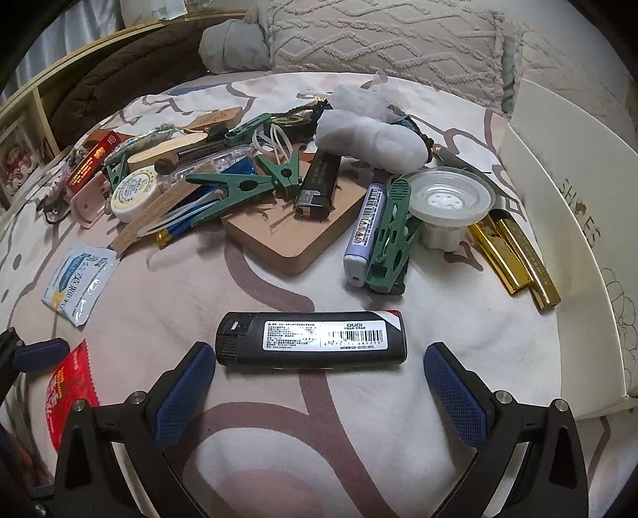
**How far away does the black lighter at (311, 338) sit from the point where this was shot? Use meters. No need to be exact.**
0.09 m

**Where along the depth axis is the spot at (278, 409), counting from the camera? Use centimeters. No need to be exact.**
8 cm

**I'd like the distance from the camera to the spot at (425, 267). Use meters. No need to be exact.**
0.12 m

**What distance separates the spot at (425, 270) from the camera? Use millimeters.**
122 mm

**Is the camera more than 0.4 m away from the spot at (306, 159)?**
No

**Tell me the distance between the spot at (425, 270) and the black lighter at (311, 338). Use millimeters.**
71 mm

